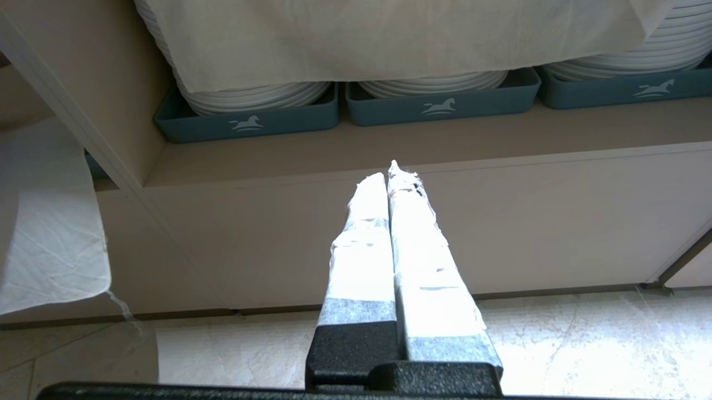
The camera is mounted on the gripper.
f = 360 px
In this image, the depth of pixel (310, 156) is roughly 46.2 centimeters.
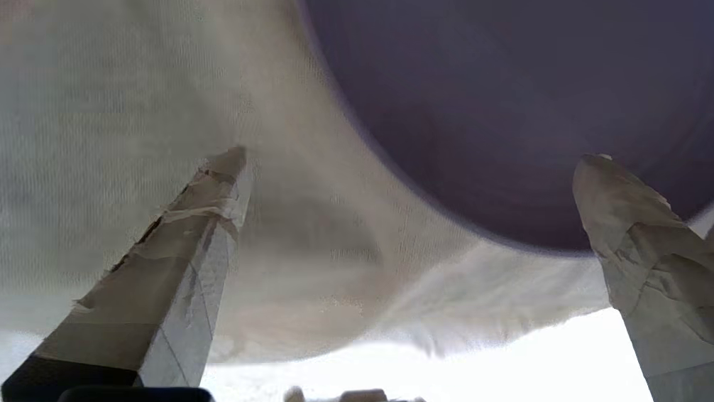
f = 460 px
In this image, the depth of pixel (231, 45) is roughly 14.0 centimeters.
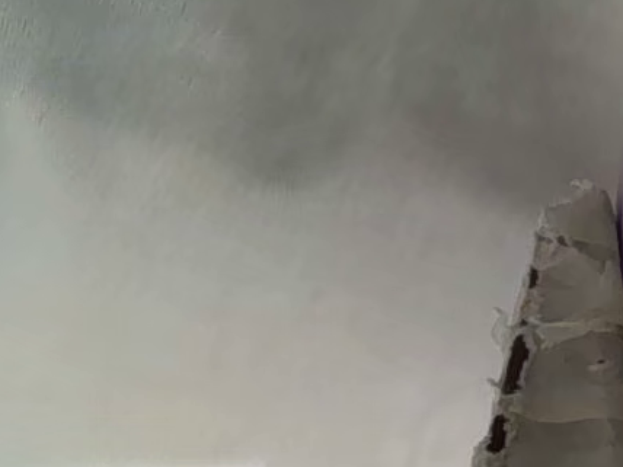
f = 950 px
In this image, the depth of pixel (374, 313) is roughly 20.6 centimeters.
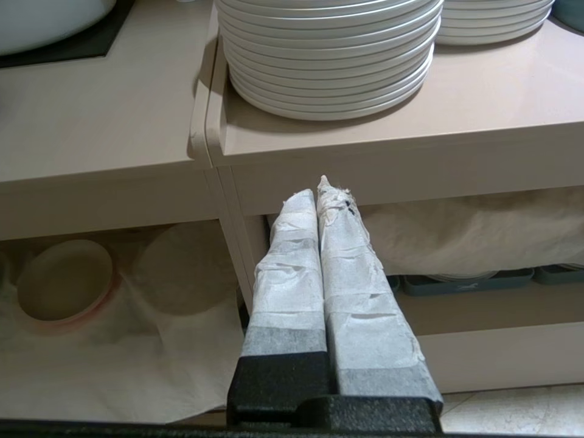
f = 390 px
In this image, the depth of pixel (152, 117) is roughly 44.2 centimeters.
